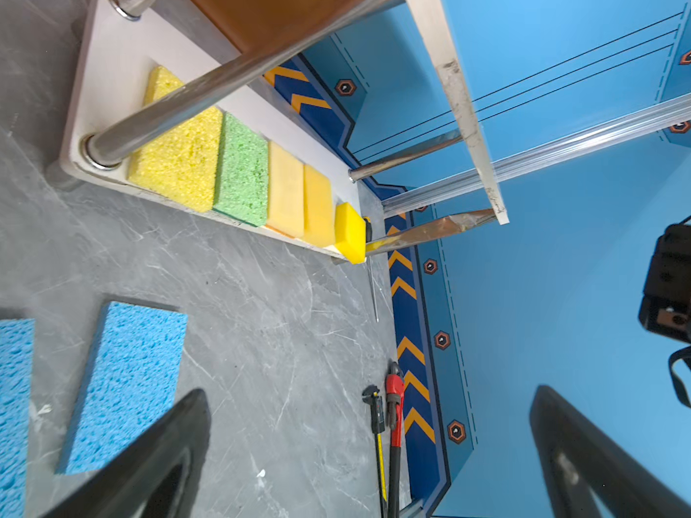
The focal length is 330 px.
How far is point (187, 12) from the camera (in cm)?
51.0
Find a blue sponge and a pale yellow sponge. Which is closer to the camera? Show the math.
Blue sponge: at (130, 378), depth ~ 29.6 cm
Pale yellow sponge: at (287, 171), depth ~ 46.8 cm
Comparison: 29.6 < 46.8
Closer: blue sponge
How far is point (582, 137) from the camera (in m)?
0.875
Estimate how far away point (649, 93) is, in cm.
78.2
